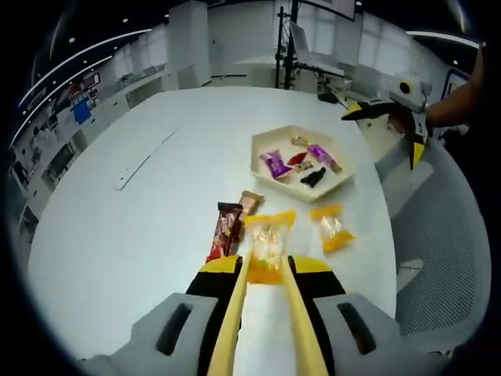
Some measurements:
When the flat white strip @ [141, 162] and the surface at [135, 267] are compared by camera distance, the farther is the flat white strip @ [141, 162].
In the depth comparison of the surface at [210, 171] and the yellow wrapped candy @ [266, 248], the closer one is the yellow wrapped candy @ [266, 248].
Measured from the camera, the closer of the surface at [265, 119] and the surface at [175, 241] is the surface at [175, 241].
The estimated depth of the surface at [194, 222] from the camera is 0.246 m.
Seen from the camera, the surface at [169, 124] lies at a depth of 0.485 m.
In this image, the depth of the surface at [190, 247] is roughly 0.217 m.
